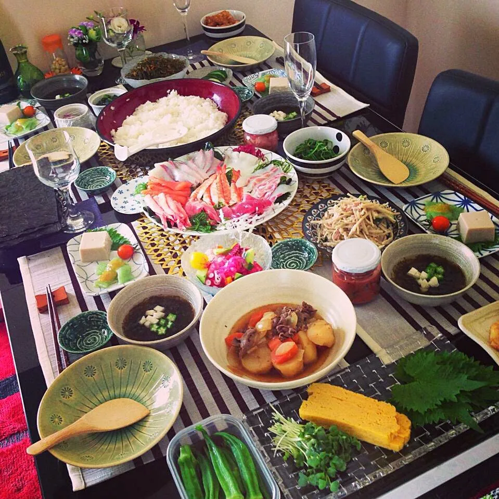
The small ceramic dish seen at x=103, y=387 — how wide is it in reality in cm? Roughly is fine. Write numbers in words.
twenty centimetres
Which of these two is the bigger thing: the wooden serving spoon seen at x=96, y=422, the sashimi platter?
the sashimi platter
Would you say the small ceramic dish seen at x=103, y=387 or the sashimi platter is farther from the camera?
the sashimi platter
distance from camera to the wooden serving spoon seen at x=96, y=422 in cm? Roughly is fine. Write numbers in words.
one hundred two centimetres
